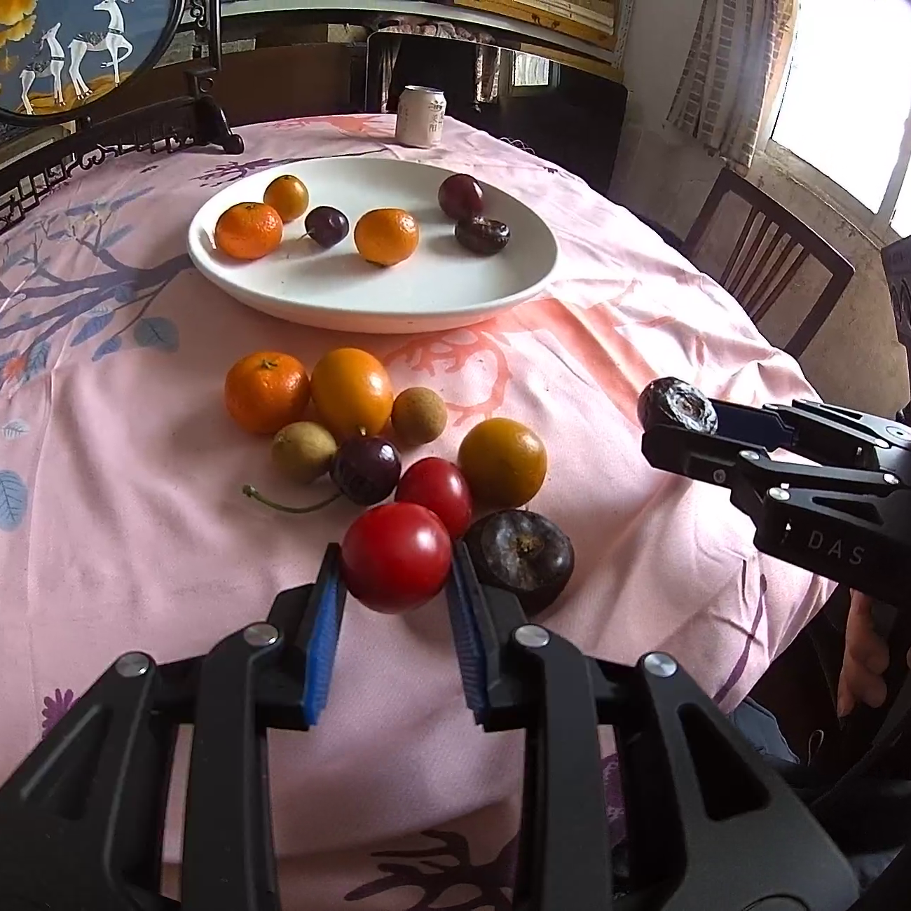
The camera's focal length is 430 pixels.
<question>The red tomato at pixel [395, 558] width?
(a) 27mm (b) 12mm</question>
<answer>(a) 27mm</answer>
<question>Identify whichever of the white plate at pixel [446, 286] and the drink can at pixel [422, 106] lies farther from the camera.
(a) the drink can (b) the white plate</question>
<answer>(a) the drink can</answer>
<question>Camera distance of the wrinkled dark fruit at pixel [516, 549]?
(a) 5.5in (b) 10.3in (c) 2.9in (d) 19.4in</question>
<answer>(a) 5.5in</answer>
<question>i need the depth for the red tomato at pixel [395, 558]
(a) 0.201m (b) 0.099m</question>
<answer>(b) 0.099m</answer>
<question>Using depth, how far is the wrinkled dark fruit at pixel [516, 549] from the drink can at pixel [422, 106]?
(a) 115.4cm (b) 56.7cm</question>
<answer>(b) 56.7cm</answer>
